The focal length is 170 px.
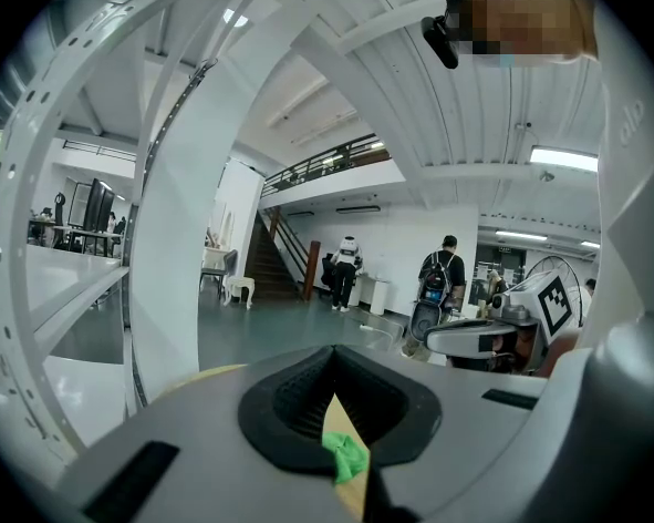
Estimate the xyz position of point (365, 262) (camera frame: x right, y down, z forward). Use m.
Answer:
(0.921, 0.011, 3.906)

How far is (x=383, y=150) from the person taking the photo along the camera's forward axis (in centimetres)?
293.6

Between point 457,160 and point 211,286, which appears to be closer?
point 457,160

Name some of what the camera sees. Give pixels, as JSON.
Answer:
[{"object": "green cloth", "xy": [346, 457]}]

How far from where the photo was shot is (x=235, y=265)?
246.9 cm

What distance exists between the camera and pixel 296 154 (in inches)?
223.00

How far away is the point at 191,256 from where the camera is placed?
447mm

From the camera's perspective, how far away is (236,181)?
3.23m

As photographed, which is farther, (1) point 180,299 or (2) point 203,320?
(2) point 203,320

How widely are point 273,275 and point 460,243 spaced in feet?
12.69

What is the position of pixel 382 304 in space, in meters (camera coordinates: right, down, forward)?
(1.142, 0.878, 3.282)

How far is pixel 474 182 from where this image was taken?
6.662ft

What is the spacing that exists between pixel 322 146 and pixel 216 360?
606.4 centimetres

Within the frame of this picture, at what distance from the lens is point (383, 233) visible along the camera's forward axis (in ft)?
12.23

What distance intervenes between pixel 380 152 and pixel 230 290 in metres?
3.74

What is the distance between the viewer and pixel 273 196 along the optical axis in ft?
16.56

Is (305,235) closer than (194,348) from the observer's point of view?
No

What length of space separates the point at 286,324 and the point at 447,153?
3.20 meters
